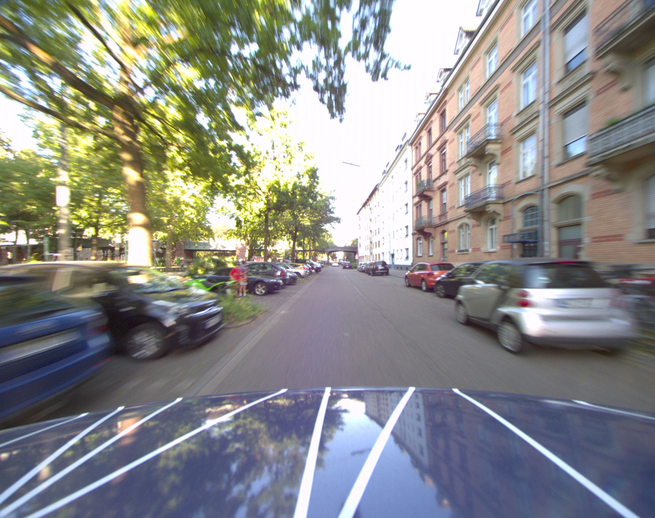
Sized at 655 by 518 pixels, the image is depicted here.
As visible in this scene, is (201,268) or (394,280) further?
(201,268)

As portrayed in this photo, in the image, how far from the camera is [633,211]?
8.15 meters

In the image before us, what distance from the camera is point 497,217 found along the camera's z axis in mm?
15000

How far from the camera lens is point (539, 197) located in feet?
38.9

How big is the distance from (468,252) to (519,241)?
6161mm

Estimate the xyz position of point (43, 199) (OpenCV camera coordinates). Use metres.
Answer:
(-14.04, -2.92, 12.37)

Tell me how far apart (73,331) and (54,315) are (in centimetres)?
26

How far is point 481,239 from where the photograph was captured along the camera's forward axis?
16.5m

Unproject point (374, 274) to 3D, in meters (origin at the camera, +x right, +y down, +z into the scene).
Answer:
(5.79, 1.92, 30.13)

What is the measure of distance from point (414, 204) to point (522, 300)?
1118 inches

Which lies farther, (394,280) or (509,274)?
(394,280)

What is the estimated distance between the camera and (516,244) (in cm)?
1299

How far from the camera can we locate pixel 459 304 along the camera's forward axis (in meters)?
5.78

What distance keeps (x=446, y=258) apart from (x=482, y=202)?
270 inches

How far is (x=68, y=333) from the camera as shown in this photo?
234 centimetres

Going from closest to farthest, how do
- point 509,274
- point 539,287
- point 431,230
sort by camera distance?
point 539,287 < point 509,274 < point 431,230

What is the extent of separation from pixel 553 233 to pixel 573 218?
983mm

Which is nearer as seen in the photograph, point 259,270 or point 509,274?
point 509,274

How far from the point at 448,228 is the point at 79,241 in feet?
200

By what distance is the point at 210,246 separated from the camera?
6227 centimetres

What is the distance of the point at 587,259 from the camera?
31.6ft

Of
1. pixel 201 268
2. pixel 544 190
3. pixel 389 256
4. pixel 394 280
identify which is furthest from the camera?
pixel 389 256

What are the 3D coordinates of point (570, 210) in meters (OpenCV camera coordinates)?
(10.91, -2.17, 11.12)
